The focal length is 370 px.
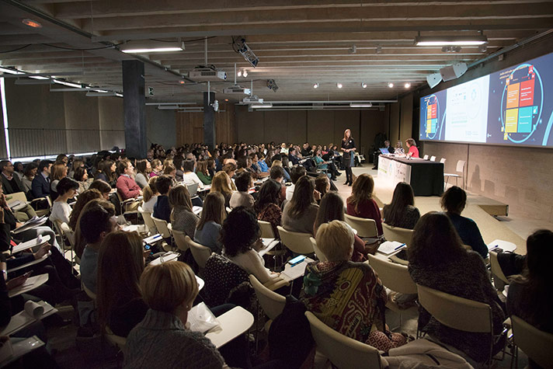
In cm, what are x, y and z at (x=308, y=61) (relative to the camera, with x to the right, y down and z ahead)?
(80, -304, 924)

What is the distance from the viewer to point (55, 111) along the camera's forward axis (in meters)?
13.9

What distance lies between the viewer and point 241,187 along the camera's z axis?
5008 millimetres

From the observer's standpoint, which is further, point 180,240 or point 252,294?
point 180,240

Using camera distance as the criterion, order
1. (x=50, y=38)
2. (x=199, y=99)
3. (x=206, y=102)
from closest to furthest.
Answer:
(x=50, y=38)
(x=206, y=102)
(x=199, y=99)

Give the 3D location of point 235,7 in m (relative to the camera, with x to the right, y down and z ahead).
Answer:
(-0.57, -2.49, 5.25)

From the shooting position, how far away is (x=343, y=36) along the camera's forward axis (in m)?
7.16

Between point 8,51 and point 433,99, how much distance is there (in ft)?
38.6

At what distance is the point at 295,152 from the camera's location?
13906 mm

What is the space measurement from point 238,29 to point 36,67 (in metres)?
7.97

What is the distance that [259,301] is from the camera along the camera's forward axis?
7.61 feet

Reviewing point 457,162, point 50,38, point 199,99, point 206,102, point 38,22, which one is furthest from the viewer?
point 199,99

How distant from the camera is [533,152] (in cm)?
708

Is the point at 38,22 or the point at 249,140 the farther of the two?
the point at 249,140

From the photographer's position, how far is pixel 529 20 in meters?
6.09

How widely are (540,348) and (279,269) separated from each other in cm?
284

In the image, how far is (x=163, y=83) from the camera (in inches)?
537

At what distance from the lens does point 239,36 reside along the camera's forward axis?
22.9 feet

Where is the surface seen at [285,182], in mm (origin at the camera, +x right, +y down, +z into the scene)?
(187, -33, 7820)

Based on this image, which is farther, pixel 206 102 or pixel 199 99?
pixel 199 99

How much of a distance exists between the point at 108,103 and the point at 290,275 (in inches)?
694

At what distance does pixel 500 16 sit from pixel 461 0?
43.8 inches

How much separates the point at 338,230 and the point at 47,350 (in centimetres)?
195
